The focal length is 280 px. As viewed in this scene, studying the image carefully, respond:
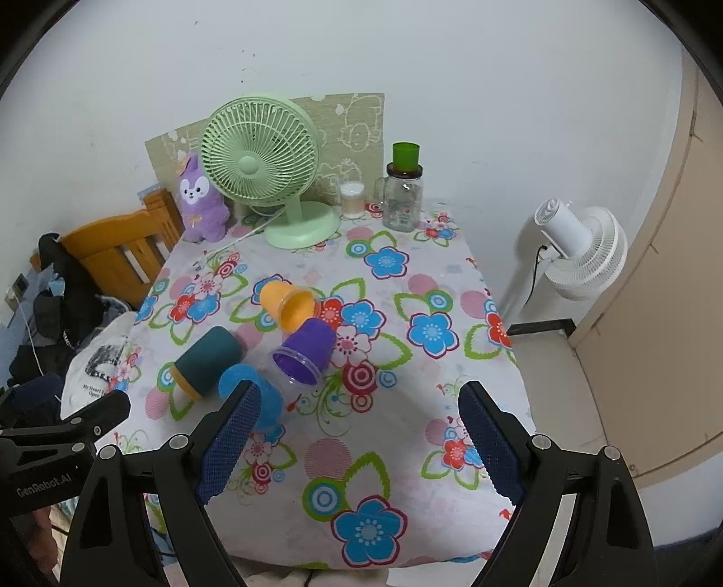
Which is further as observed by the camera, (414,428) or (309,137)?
(309,137)

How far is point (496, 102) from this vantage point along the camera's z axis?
0.460 m

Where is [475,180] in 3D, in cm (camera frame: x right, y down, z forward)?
(30.6, -33.9, 63.2)

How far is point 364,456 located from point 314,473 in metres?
0.065

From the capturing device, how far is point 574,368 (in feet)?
3.595

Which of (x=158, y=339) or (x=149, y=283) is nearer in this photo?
(x=158, y=339)

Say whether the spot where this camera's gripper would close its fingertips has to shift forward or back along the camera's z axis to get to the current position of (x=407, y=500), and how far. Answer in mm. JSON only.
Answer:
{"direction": "forward", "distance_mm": 138}

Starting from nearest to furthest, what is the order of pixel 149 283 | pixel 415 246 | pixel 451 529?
pixel 451 529 < pixel 415 246 < pixel 149 283

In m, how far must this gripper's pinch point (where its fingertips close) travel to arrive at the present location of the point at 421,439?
0.238

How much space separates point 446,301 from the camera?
1.498 ft

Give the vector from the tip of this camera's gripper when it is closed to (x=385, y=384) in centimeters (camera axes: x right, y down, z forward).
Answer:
(3.4, 6.6, 23.8)

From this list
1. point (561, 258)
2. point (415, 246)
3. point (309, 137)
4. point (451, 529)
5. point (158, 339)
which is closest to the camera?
point (451, 529)

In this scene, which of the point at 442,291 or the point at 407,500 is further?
the point at 442,291

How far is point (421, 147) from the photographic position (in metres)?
0.567

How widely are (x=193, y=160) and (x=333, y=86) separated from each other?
365 mm

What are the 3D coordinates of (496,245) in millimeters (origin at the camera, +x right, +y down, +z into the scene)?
(441, -202, 801)

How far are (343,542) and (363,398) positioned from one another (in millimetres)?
193

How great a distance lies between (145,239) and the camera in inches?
25.19

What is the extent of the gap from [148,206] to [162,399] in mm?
528

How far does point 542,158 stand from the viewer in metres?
0.558

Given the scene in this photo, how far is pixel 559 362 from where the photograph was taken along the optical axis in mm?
1127

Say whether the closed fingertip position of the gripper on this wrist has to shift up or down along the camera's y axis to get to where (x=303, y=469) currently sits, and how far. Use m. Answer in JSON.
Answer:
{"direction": "down", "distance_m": 0.161}

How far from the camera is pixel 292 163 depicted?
1.264 feet

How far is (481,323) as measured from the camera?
0.424 meters

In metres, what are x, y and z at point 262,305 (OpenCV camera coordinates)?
(-0.156, -0.006, 0.430)

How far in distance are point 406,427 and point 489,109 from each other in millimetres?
684

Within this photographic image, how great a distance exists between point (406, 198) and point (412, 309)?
23.3cm
